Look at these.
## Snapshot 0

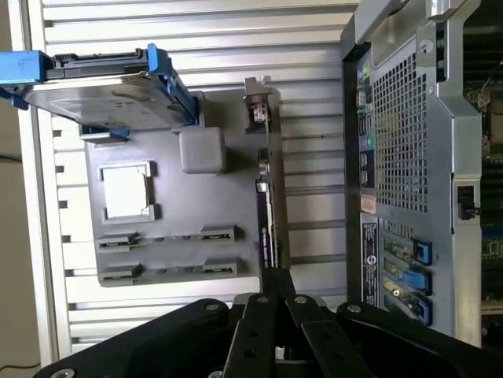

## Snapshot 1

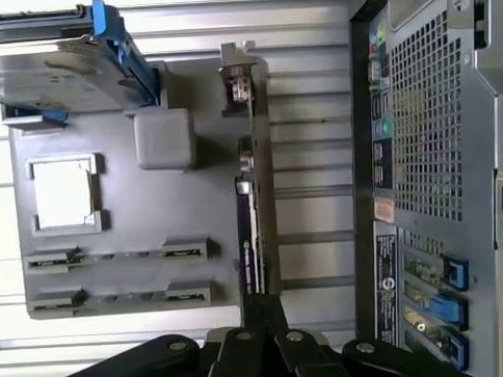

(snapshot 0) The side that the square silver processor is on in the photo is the left.
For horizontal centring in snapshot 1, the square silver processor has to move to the right.
